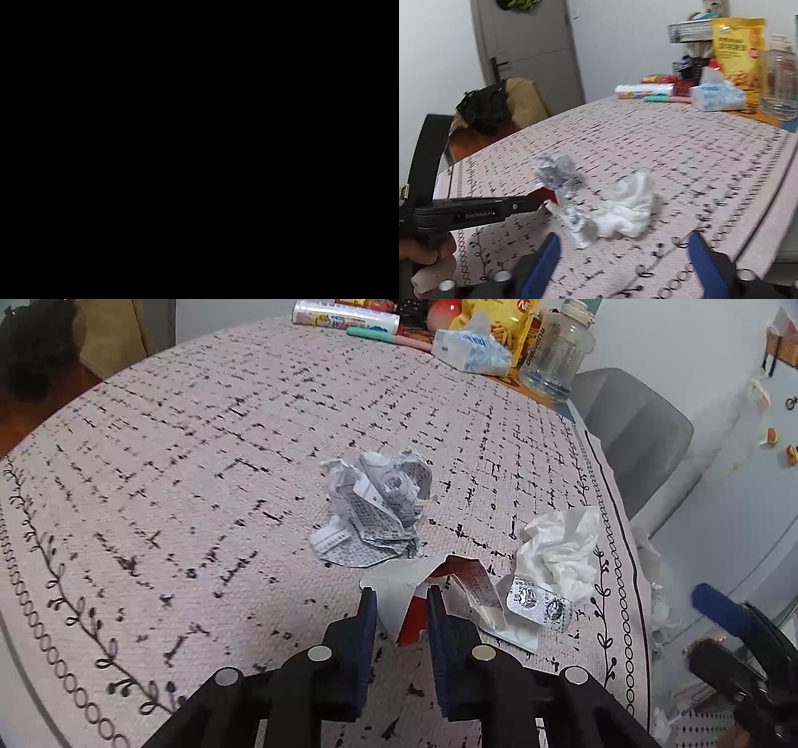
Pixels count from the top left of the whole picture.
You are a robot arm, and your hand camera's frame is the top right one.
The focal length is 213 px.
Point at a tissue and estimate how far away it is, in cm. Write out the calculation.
Position in the image: (630, 206)
Opposite edges: (605, 238), (653, 180)
Size in pixels = sqrt((653 - 605)**2 + (238 - 180)**2) = 75 px
True size ~ 7.7 cm
Distance = focal length * true size / size in pixels = 213 * 7.7 / 75 = 21.9 cm
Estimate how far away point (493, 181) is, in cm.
36.3
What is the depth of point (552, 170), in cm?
26.6
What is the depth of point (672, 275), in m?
0.172
